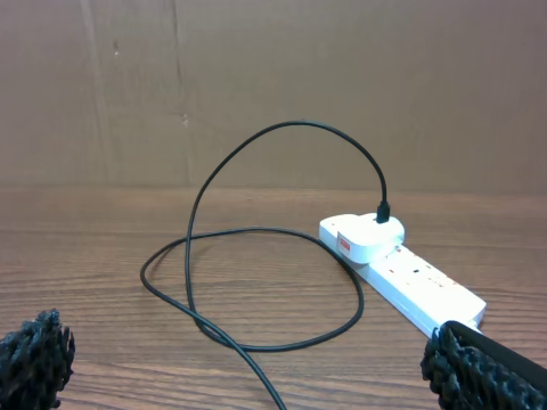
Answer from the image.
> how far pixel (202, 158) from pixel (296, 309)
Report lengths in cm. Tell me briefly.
34.8 cm or so.
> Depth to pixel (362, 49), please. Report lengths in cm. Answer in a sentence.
It's 54.6 cm away.
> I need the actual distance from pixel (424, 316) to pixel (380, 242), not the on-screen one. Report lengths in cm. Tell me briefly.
Somewhere around 8.5 cm.
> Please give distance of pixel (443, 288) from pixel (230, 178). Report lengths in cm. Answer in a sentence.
I get 39.0 cm.
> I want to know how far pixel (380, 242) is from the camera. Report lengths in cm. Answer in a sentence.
The depth is 39.1 cm.
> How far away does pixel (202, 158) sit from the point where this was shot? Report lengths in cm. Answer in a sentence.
I'd estimate 63.0 cm.
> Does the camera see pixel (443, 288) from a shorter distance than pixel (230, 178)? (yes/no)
Yes
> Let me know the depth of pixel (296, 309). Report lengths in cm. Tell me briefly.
37.2 cm from the camera.
